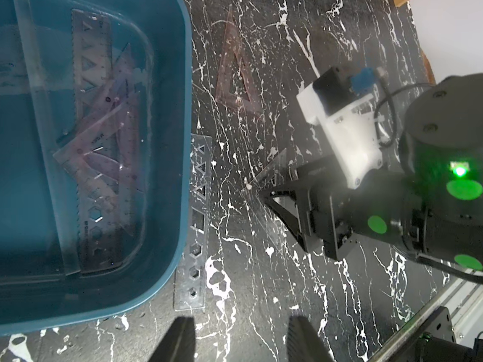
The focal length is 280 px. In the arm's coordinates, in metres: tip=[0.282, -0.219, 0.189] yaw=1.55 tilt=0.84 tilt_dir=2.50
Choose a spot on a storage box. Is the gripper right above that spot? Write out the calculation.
Storage box: at (130, 293)
Where the gripper would land: (146, 278)
Gap right in the image ≈ -0.010 m
Gap up in the image ≈ -0.008 m
Image right, in the arm's axes = (cos(yaw), sin(yaw)) = (cos(1.55), sin(1.55)) = (0.021, 1.000)
Image up, in the arm's axes = (-sin(yaw), cos(yaw)) = (-1.000, 0.021)
Move = gap right × image right + gap up × image up = -0.010 × (0.021, 1.000) + (-0.008) × (-1.000, 0.021) = (0.008, -0.010) m
Goal = tip + move = (0.282, -0.219) + (0.008, -0.010) = (0.290, -0.229) m
Length of the move = √(0.008² + (-0.010)²) = 0.013 m
Lined up (within 0.02 m)? 0.013 < 0.02, so yes
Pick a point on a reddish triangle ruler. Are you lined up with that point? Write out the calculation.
Reddish triangle ruler: at (234, 70)
Where the gripper would land: (146, 278)
Gap right in the image ≈ 0.102 m
Gap up in the image ≈ 0.203 m
Image right, in the arm's axes = (cos(yaw), sin(yaw)) = (cos(1.55), sin(1.55)) = (0.021, 1.000)
Image up, in the arm's axes = (-sin(yaw), cos(yaw)) = (-1.000, 0.021)
Move = gap right × image right + gap up × image up = 0.102 × (0.021, 1.000) + 0.203 × (-1.000, 0.021) = (-0.201, 0.106) m
Goal = tip + move = (0.282, -0.219) + (-0.201, 0.106) = (0.081, -0.113) m
Length of the move = √((-0.201)² + 0.106²) = 0.227 m
Lined up (within 0.02 m)? 0.227 ≥ 0.02, so no
